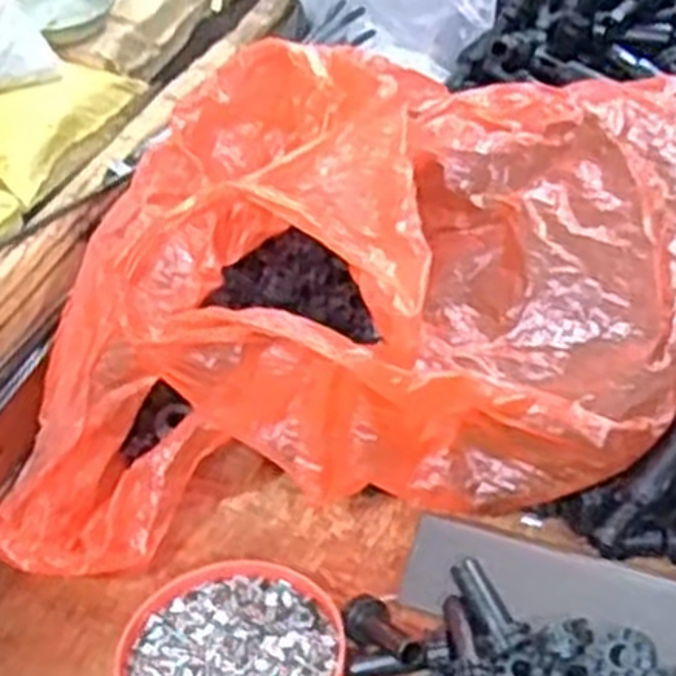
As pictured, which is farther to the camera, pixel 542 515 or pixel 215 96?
pixel 215 96

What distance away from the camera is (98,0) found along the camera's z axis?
7.783 feet

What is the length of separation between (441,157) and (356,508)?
0.153 metres

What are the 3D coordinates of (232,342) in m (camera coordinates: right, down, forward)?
(-0.037, 0.002, 0.411)

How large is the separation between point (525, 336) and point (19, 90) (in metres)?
1.862

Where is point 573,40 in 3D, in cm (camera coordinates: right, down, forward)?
(13.5, -17.0, 67.0)

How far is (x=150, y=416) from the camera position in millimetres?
488

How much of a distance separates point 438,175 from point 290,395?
128 mm

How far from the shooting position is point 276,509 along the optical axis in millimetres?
485

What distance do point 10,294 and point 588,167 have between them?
249 millimetres

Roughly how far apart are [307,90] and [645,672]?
0.900 feet

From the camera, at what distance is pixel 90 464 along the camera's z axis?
46.0 cm

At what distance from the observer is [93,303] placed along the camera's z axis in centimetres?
47.5

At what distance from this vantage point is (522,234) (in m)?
0.479

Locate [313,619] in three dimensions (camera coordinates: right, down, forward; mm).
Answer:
(-9, 105, 425)

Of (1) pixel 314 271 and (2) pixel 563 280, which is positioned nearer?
(2) pixel 563 280

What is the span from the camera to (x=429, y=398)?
401 millimetres

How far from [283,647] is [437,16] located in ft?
1.337

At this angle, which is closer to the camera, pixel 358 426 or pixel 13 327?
pixel 358 426

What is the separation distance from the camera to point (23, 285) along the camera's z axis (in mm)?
493

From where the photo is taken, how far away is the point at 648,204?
1.564 feet
